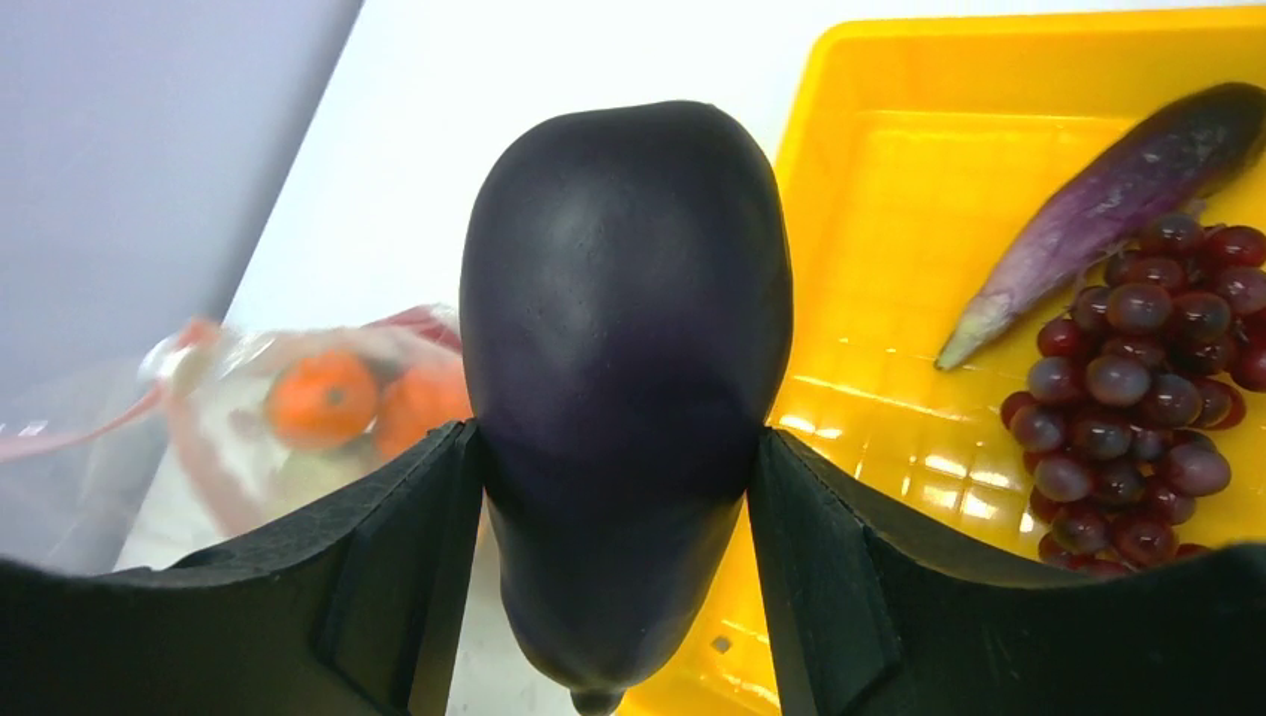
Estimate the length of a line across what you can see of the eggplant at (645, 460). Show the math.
True size ≈ 12.5 cm
Opposite edges: (602, 111), (669, 654)
Apparent size = √((669 - 602)² + (654 - 111)²) = 547 px
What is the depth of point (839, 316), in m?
0.364
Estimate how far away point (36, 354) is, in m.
0.548
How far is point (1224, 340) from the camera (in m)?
0.246
